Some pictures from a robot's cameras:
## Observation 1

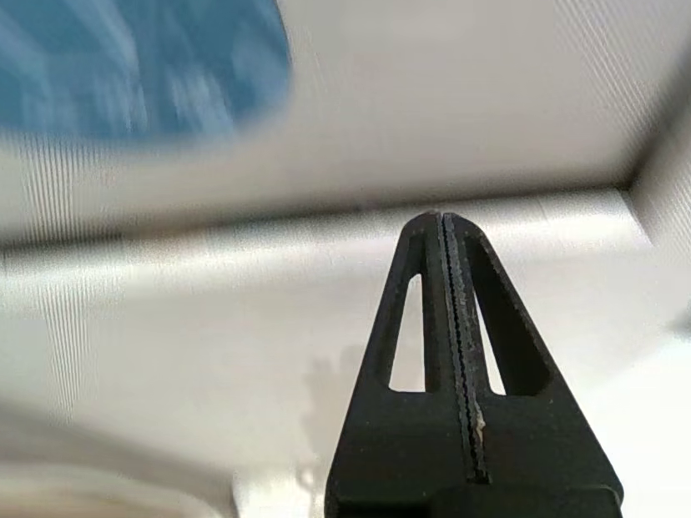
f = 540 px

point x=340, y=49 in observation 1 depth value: 12.4 cm.
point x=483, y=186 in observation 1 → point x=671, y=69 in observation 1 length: 6.2 cm.
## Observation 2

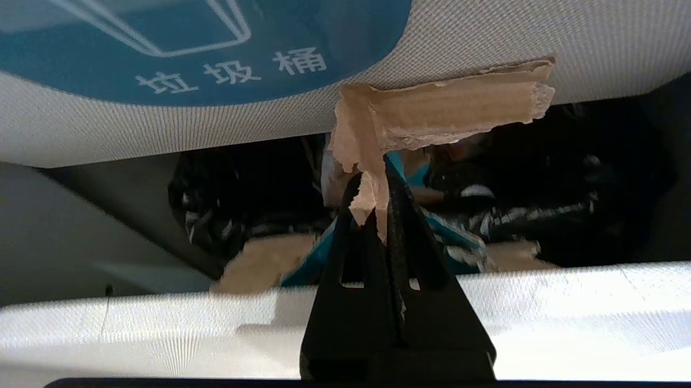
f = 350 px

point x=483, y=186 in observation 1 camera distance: 17.3 cm.
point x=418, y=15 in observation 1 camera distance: 11.7 cm.
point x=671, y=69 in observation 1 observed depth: 13.2 cm.
